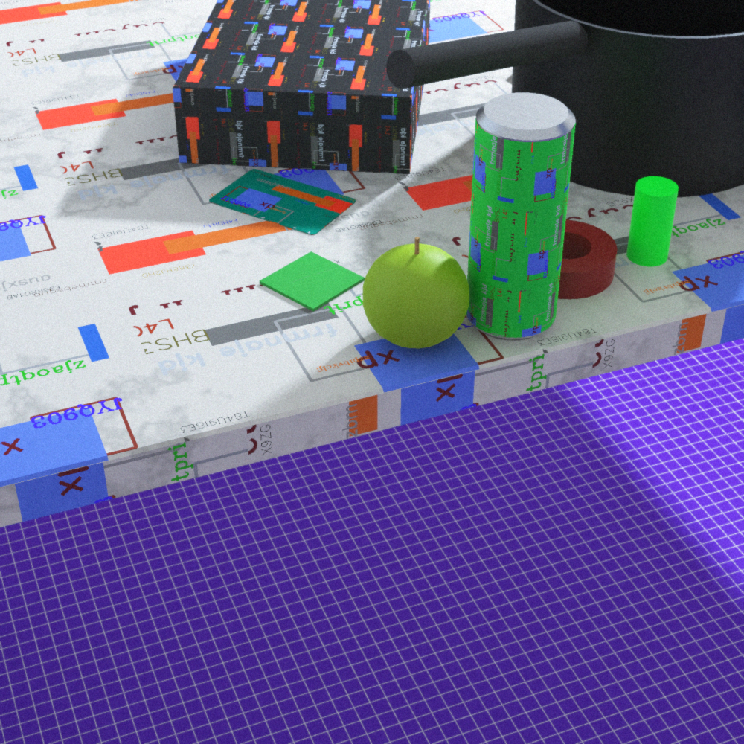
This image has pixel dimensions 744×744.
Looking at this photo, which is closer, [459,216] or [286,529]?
[459,216]

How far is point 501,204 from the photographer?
723 mm

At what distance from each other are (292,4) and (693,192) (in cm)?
34.4

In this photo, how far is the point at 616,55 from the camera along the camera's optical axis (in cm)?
85.9

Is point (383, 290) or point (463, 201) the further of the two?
point (463, 201)

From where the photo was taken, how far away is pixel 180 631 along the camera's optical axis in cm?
162.1

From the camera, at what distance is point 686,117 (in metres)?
0.876

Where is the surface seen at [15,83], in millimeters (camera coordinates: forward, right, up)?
(1056, -279, 226)

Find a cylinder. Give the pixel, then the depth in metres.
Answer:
[652,221], 0.823 metres

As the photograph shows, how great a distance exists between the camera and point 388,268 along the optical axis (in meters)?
0.744

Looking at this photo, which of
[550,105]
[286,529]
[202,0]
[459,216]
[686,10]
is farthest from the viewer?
[286,529]

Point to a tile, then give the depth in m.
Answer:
(312, 280), 0.825 m

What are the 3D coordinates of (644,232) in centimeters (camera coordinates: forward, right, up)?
(83.0, 16.8, 8.6)

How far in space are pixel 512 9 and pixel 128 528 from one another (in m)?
0.901

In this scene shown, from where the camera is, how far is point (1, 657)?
1.588 meters

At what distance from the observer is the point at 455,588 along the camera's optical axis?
1.679 metres

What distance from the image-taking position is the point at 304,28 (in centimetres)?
99.7

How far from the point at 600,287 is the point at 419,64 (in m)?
0.177

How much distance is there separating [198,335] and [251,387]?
0.061 meters
